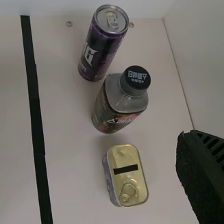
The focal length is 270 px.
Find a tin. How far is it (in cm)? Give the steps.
Pixel: (126, 175)
Endpoints: (117, 145), (131, 205)
Size in the image = sqrt((131 - 117)^2 + (205 - 145)^2) = 62 px
Physical size: about 9.8 cm
Depth = focal length * physical size / size in the image = 270 * 9.8 / 62 = 42.7 cm
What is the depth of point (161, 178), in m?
0.501
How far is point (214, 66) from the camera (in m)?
0.484
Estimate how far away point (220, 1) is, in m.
0.455
